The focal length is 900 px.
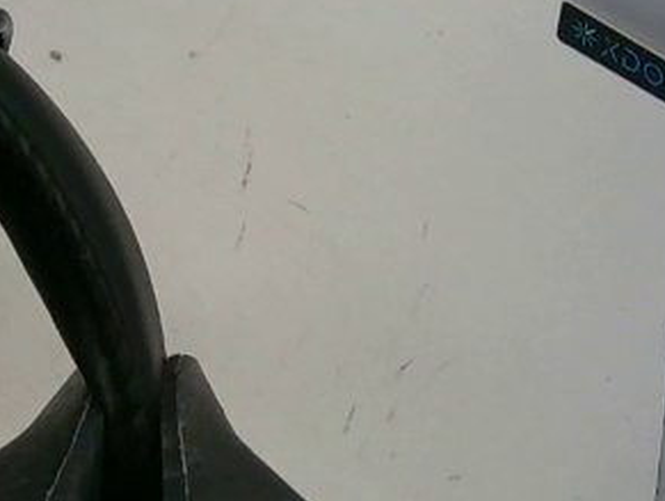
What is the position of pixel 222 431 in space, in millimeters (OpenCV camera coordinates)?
(-14, 24, 116)

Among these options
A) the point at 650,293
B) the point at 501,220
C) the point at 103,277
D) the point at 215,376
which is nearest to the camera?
the point at 103,277

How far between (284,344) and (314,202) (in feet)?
0.263

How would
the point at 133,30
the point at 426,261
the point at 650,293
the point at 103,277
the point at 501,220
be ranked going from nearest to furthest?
1. the point at 103,277
2. the point at 133,30
3. the point at 426,261
4. the point at 501,220
5. the point at 650,293

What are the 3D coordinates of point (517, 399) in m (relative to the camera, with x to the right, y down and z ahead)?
(0.096, 0.079, 0.495)

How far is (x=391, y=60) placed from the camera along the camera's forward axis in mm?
532

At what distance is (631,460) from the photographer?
518mm

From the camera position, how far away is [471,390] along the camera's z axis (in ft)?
1.585

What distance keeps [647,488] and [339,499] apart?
0.190 m

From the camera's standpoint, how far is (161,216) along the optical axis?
429 mm

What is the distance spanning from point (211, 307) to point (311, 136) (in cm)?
11.7

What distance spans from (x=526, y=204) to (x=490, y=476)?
16.2cm

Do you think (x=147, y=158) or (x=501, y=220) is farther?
(x=501, y=220)

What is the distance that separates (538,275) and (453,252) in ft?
0.186

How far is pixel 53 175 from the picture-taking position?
0.356 feet

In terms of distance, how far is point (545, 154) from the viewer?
1.854 feet

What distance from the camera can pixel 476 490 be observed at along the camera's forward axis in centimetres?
46.4

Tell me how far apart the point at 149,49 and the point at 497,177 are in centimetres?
21.4

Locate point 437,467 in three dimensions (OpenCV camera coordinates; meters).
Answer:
(0.051, 0.109, 0.458)

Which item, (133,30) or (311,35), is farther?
(311,35)

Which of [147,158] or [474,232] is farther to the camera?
[474,232]

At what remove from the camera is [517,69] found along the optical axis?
0.577m

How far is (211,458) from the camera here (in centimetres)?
10.5
